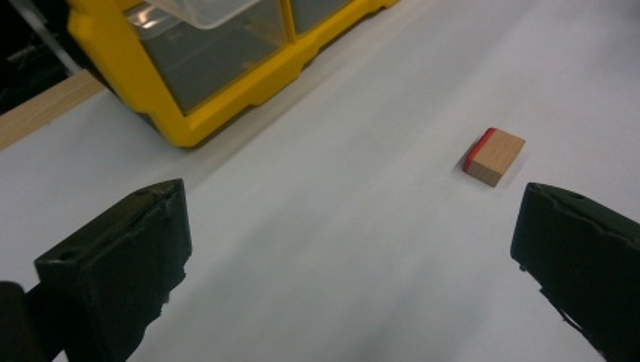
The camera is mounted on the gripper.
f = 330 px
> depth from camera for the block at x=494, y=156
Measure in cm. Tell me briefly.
The camera is separated from the block at x=494, y=156 by 21.0 cm.
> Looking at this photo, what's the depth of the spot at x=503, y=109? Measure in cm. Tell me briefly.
Seen from the camera, the spot at x=503, y=109 lies at a depth of 25.3 cm.
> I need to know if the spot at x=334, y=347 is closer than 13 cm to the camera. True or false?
False.
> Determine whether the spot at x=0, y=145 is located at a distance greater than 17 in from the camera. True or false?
False.
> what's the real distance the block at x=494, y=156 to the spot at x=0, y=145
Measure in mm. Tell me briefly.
The Euclidean distance from the block at x=494, y=156 to the spot at x=0, y=145 measures 425 mm.
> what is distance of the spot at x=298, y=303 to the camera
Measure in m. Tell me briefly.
From the viewpoint of this photo, the spot at x=298, y=303 is 0.185 m away.
